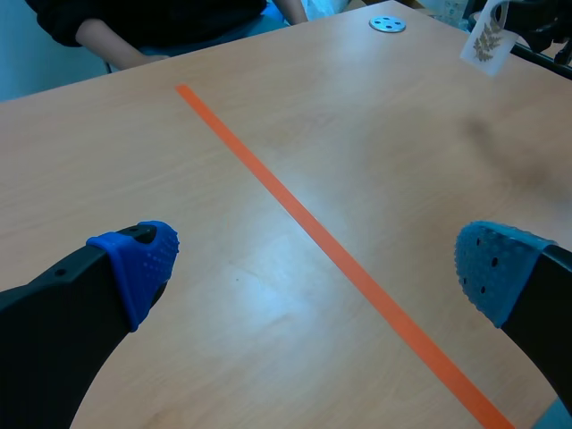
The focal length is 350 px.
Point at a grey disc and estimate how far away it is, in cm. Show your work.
Pixel: (388, 24)
Opposite edges: (370, 24), (405, 24)
Size in the image = 405 - 370 = 35 px
Physical size ≈ 7.5 cm
Depth = focal length * physical size / size in the image = 350 * 7.5 / 35 = 75.0 cm
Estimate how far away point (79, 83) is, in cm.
55.0
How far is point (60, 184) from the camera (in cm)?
41.4
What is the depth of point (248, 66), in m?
0.607
